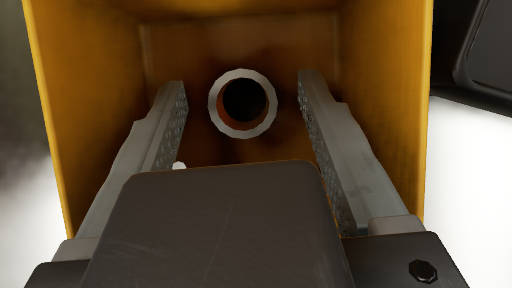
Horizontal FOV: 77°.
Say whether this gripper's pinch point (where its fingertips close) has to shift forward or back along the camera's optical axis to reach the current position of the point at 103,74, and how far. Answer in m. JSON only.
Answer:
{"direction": "back", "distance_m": 0.031}

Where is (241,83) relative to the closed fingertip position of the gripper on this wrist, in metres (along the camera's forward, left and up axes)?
(0.022, 0.001, 0.007)

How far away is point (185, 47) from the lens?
0.184 m

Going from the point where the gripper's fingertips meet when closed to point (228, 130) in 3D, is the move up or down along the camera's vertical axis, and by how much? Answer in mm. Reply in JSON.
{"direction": "down", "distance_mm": 21}

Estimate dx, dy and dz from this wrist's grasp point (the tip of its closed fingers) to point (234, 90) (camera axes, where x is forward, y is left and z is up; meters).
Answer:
(0.022, 0.005, 0.003)

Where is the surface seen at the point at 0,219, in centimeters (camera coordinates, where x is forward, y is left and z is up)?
(20.6, 16.3, -4.8)

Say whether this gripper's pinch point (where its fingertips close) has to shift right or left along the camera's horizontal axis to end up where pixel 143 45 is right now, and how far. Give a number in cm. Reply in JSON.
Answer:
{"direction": "left", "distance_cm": 5.6}

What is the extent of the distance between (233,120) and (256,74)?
0.129 feet

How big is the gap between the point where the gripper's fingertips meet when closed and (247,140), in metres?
0.038

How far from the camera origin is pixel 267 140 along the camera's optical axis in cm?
19.5

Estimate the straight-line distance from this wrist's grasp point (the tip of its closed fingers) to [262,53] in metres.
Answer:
0.032

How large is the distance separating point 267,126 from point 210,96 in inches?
1.22

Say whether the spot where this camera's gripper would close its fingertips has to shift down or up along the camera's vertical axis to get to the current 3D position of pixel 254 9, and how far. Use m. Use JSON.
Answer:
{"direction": "up", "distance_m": 0.042}

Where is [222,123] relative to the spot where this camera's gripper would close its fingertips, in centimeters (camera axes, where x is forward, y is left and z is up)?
(-0.9, 0.9, -1.8)

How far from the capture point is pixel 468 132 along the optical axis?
19.8 centimetres

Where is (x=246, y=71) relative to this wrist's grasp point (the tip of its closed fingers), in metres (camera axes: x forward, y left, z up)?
(-0.014, -0.003, 0.006)

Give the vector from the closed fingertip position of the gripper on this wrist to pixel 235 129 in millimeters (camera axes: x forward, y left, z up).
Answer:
(-7, 3, -21)

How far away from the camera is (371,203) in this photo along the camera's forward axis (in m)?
0.084

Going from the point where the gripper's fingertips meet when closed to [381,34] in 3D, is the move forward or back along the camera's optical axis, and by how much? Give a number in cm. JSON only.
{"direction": "back", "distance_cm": 4.0}

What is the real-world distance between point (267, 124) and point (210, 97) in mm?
30
